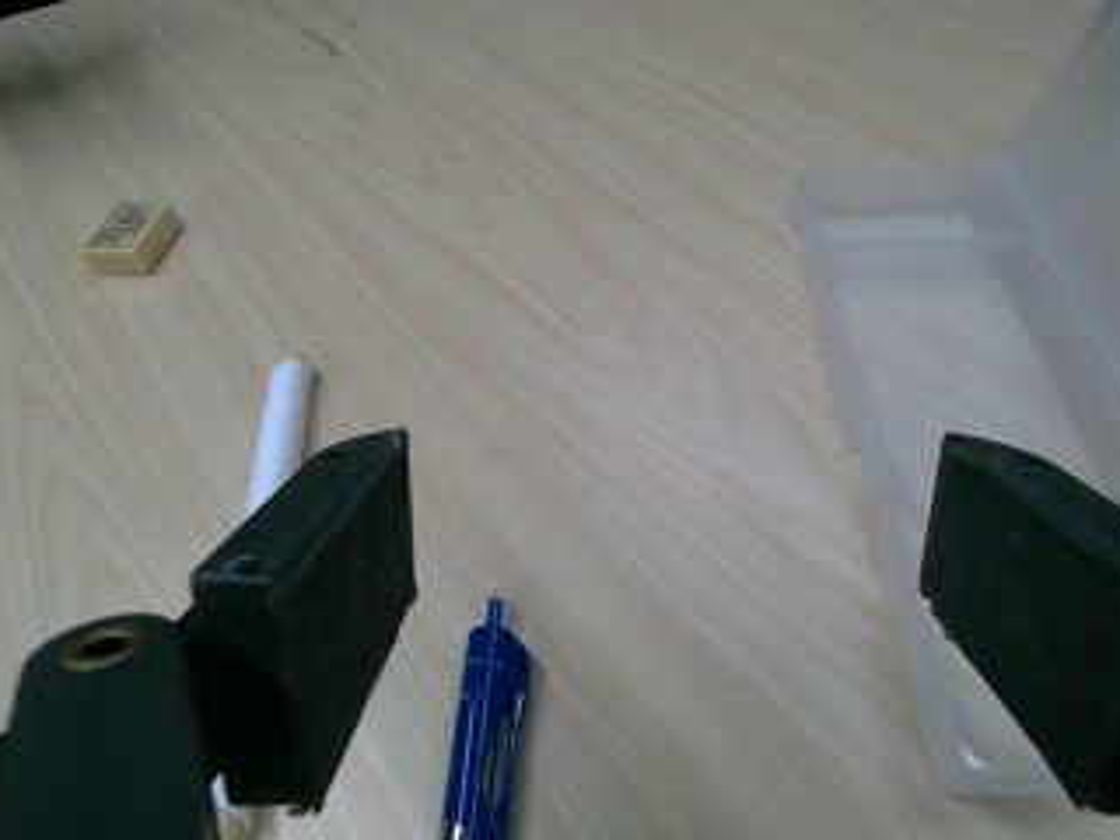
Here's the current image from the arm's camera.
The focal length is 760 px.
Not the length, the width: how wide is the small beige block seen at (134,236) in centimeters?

~3.4 centimeters

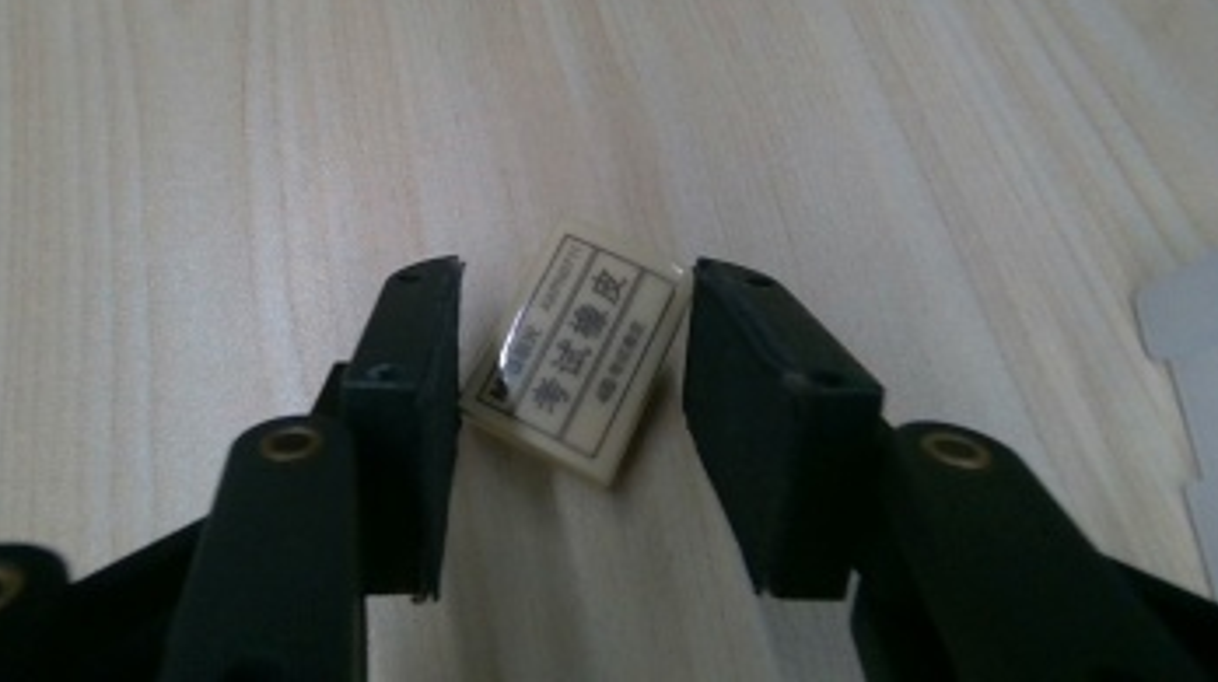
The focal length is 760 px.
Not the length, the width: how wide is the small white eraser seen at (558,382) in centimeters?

~2.0 centimeters

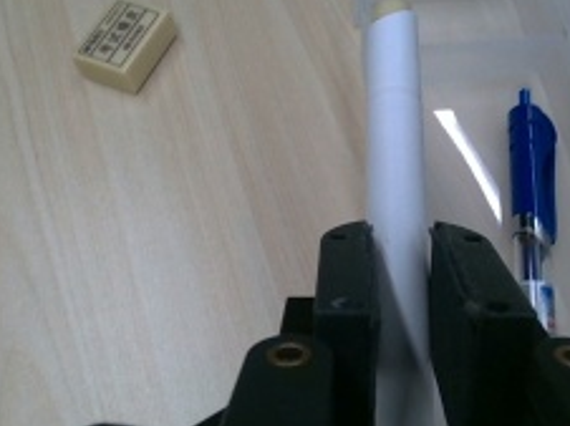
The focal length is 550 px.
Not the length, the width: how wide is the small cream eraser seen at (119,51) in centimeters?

~2.3 centimeters

